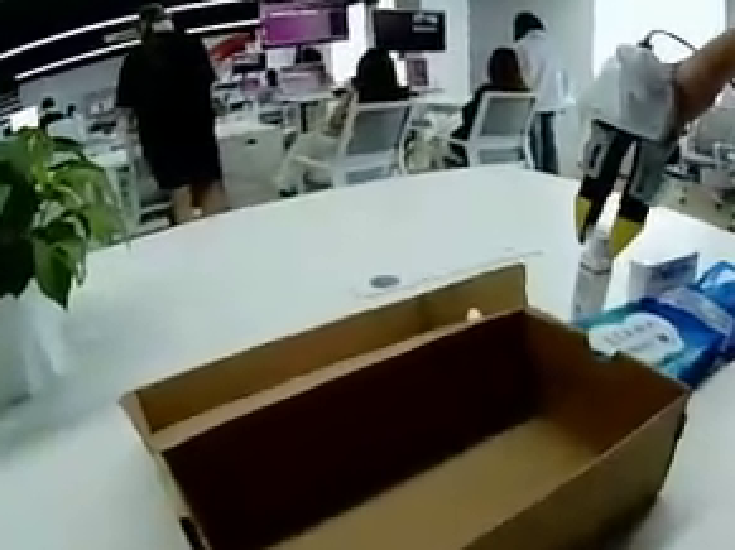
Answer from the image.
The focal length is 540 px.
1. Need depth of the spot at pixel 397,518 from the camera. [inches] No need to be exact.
13 in
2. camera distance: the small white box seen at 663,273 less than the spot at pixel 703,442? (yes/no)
no
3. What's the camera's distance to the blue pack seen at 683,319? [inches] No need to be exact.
19 in
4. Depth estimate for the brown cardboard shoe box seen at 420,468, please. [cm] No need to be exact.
37 cm
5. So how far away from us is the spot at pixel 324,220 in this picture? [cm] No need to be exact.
101 cm
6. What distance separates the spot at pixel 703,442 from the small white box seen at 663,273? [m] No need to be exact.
0.25 m
